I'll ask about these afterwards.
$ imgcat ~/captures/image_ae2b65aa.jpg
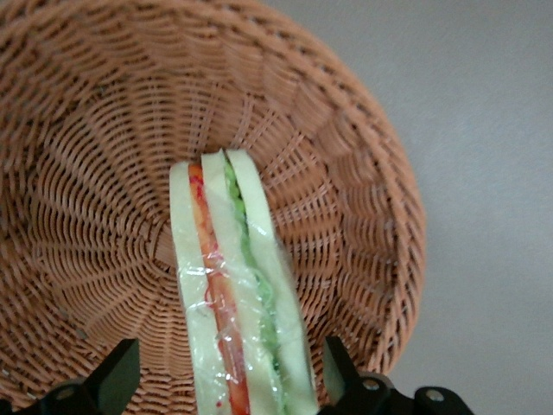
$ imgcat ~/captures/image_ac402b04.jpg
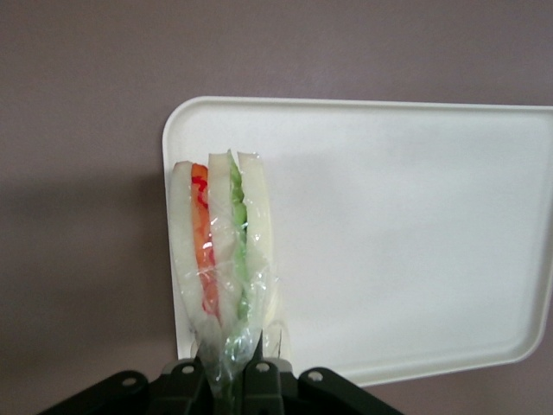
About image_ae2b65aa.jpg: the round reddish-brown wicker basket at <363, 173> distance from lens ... 18 cm
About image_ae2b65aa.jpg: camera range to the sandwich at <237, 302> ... 14 cm
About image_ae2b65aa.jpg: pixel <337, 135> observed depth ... 17 cm
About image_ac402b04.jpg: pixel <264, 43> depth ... 25 cm
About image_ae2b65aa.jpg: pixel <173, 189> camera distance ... 18 cm
